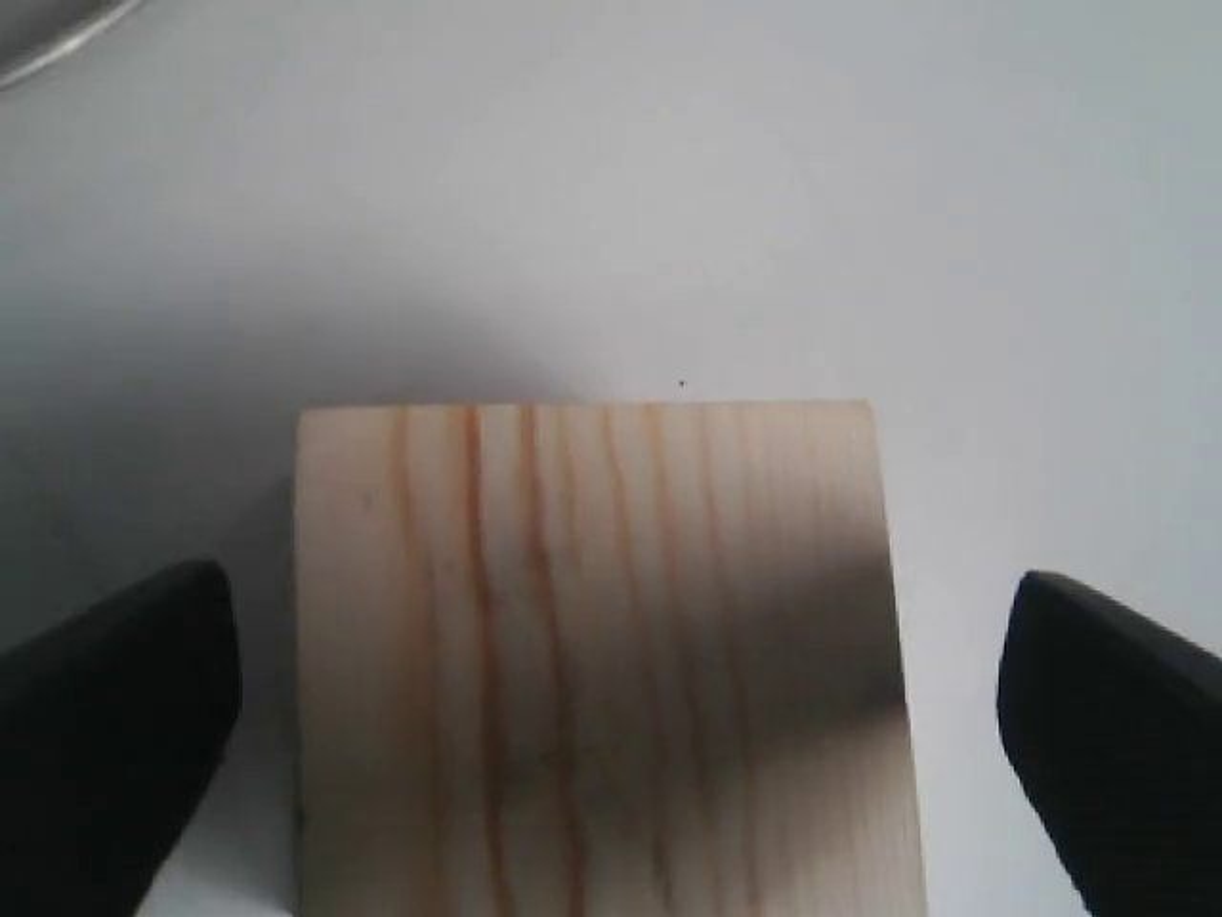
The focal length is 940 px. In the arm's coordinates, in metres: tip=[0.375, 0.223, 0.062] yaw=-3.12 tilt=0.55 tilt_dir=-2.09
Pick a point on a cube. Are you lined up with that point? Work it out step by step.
Cube: at (573, 535)
Going straight down, the gripper lands at: (621, 683)
Gap right in the picture: about -0.010 m
Gap up in the picture: about 0.019 m
Picture right, in the arm's axes = (cos(yaw), sin(yaw)) = (cos(-3.12), sin(-3.12)) = (-1.000, -0.022)
Picture up, in the arm's axes = (-sin(yaw), cos(yaw)) = (0.022, -1.000)
Move = gap right * picture right + gap up * picture up = -0.010 * (-1.000, -0.022) + 0.019 * (0.022, -1.000) = (0.010, -0.019) m
Target = tip + move = (0.375, 0.223) + (0.010, -0.019) = (0.385, 0.204) m
Length of the move = sqrt(0.010^2 + (-0.019)^2) = 0.021 m
Lined up (within 0.02 m)? 0.021 >= 0.02, so no
